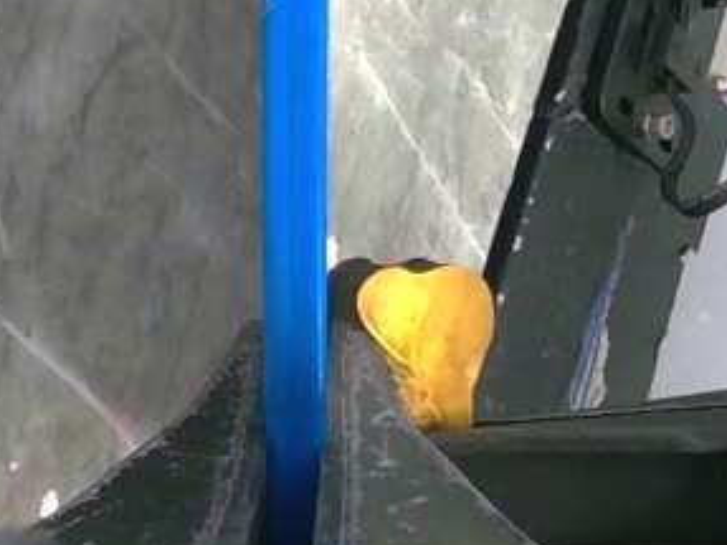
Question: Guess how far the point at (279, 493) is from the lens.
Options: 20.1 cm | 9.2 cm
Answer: 9.2 cm

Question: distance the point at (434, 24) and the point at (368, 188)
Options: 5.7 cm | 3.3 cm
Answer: 5.7 cm

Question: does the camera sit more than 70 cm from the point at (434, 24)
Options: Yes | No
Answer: No

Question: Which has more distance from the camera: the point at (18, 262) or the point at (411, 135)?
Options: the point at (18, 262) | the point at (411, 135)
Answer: the point at (411, 135)

